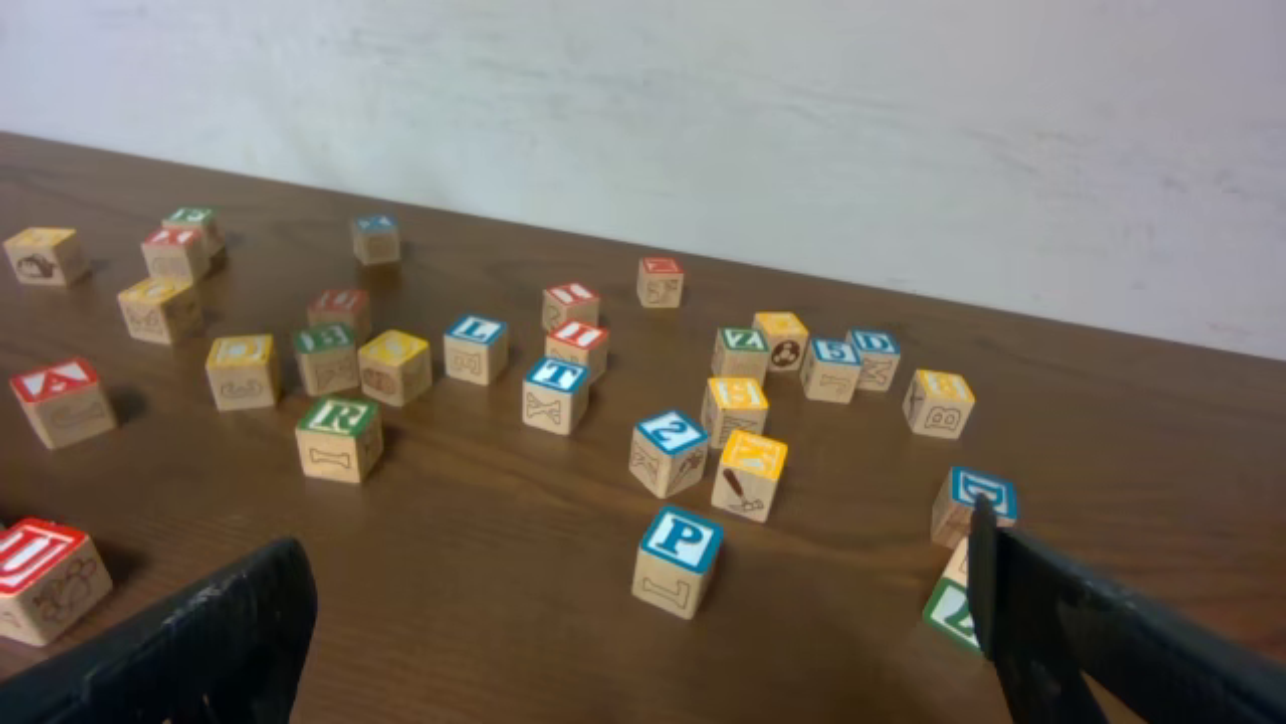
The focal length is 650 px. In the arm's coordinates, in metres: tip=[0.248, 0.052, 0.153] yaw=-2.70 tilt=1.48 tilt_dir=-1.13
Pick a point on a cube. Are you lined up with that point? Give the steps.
Cube: at (55, 582)
Spot straight below the gripper: below the picture
Gap right in the picture: about -0.205 m
Gap up in the picture: about 0.098 m
Picture right, in the arm's axes = (cos(yaw), sin(yaw)) = (cos(-2.70), sin(-2.70)) = (-0.904, -0.427)
Picture up, in the arm's axes = (-sin(yaw), cos(yaw)) = (0.427, -0.904)
Move = gap right * picture right + gap up * picture up = -0.205 * (-0.904, -0.427) + 0.098 * (0.427, -0.904) = (0.227, -0.001) m
Target = tip + move = (0.248, 0.052) + (0.227, -0.001) = (0.475, 0.051) m
Length of the move = sqrt(0.227^2 + (-0.001)^2) = 0.227 m
Lined up (within 0.02 m)? 0.227 >= 0.02, so no
